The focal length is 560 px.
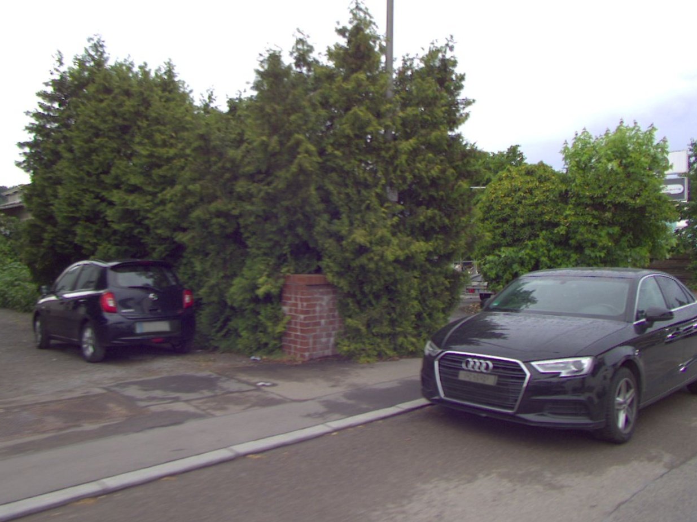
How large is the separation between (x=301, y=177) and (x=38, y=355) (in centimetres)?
504

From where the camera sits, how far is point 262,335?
26.6 feet

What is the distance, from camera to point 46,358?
26.4 feet

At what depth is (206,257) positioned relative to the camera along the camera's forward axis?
940 centimetres

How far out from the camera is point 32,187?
13.3 meters

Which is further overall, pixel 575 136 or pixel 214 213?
pixel 575 136

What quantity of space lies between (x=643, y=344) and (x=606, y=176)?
10456mm

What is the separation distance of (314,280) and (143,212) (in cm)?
468

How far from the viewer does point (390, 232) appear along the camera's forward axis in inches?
314

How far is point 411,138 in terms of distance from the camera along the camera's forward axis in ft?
25.9

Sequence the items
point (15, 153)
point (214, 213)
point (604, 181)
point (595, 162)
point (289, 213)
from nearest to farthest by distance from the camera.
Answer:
point (289, 213)
point (214, 213)
point (15, 153)
point (604, 181)
point (595, 162)

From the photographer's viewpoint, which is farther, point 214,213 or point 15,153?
point 15,153

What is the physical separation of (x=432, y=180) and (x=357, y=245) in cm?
168

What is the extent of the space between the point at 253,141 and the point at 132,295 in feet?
9.23

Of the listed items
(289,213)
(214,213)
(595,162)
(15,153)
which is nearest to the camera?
(289,213)

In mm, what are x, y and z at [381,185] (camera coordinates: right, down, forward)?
(448, -1023, 7991)

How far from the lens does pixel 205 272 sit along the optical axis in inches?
357

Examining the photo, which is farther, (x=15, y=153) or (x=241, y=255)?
(x=15, y=153)

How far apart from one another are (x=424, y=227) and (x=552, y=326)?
12.9 ft

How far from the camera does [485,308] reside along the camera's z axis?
6.38 m

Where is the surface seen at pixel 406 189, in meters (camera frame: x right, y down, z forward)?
(0.98, -1.21, 9.95)

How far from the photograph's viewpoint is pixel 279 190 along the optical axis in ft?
25.7

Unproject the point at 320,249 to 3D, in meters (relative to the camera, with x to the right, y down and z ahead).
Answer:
(-0.43, -0.17, 8.30)
